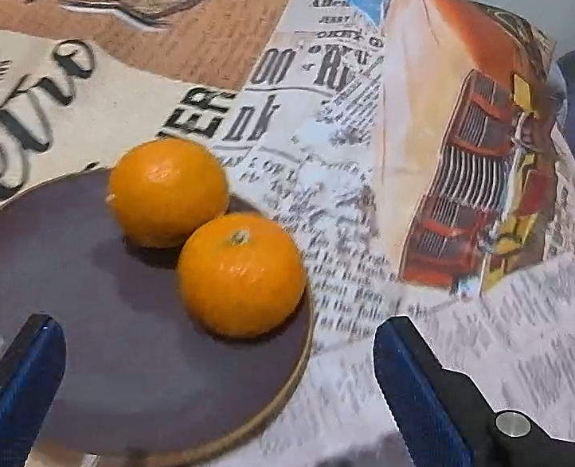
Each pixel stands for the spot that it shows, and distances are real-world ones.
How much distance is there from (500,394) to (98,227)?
25.4 centimetres

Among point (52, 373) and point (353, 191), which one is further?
point (353, 191)

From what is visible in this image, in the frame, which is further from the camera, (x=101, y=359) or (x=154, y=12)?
(x=154, y=12)

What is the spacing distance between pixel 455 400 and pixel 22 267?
0.247 meters

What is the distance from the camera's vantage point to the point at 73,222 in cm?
28.1

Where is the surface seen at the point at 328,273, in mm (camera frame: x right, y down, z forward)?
(24, 23, 286)

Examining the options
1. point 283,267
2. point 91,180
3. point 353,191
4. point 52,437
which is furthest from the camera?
point 353,191

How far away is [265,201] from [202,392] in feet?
0.468

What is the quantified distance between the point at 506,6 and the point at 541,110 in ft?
3.110

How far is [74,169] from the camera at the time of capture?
33.0 centimetres

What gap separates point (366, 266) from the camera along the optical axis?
296 mm

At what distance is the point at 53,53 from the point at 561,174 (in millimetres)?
471

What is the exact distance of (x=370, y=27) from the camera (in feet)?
1.483

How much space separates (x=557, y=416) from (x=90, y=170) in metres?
0.325

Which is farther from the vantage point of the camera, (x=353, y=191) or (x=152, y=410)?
(x=353, y=191)

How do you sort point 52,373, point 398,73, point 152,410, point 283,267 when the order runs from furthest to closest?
point 398,73
point 283,267
point 152,410
point 52,373

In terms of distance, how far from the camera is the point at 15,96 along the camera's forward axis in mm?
353

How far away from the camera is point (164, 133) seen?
1.205ft

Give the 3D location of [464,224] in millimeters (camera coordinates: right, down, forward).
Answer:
(123, -5, 325)

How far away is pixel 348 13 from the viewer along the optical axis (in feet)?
1.539

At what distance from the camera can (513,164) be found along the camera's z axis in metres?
0.372

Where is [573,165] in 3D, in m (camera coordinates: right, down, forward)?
(0.291, -0.062, 0.433)

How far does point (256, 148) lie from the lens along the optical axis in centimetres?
35.8
